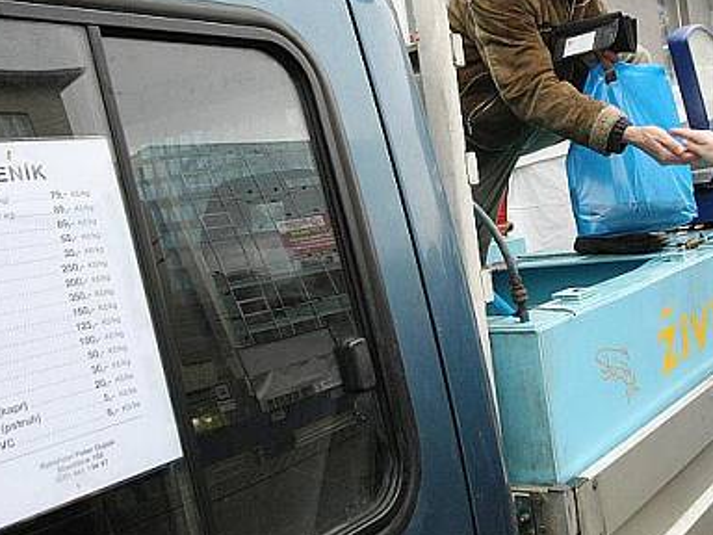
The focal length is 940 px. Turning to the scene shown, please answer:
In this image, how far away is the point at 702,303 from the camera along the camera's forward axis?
2.22 m

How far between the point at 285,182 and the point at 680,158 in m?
1.32

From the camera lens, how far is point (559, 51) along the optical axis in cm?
247

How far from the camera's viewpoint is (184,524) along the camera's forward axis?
112 cm

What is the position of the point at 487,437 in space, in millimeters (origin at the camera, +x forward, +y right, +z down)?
(1475, 208, 268)

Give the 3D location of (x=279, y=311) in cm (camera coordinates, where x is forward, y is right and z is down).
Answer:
(127, -10, 6)

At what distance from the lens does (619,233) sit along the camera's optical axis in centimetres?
270

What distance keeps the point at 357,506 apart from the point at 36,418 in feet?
1.55

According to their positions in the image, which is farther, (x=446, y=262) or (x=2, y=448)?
(x=446, y=262)

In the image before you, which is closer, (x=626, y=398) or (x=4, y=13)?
(x=4, y=13)

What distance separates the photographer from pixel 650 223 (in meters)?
2.54

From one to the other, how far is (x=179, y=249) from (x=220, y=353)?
0.45ft

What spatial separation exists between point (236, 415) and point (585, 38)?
1620mm

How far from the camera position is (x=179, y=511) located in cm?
112

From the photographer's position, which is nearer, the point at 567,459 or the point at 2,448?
the point at 2,448

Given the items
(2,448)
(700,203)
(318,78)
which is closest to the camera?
(2,448)

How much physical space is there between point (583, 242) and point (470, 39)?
0.73 meters

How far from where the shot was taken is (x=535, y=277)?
9.69ft

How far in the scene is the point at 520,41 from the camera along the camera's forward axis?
2.39 m

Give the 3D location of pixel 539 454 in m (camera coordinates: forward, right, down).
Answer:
(1.60, 0.32, 0.32)

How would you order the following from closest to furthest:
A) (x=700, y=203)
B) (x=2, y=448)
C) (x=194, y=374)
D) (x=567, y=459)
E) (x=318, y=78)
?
(x=2, y=448) → (x=194, y=374) → (x=318, y=78) → (x=567, y=459) → (x=700, y=203)

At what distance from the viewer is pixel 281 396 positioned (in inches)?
49.1

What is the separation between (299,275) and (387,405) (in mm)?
224
